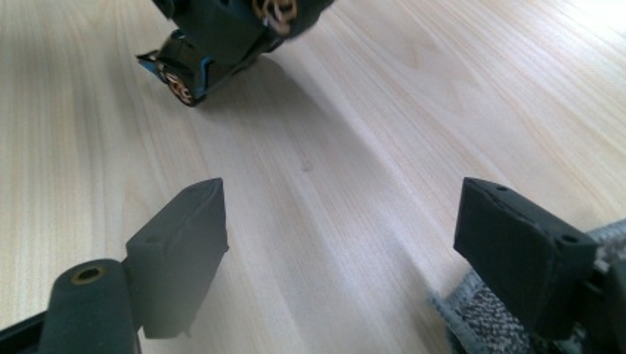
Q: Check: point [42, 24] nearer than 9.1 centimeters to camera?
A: nope
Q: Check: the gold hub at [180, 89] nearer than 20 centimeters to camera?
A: yep
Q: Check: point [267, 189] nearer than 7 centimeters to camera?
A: nope
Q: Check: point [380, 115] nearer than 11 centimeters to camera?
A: nope
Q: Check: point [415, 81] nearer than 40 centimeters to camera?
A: yep
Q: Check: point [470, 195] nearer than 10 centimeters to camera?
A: yep
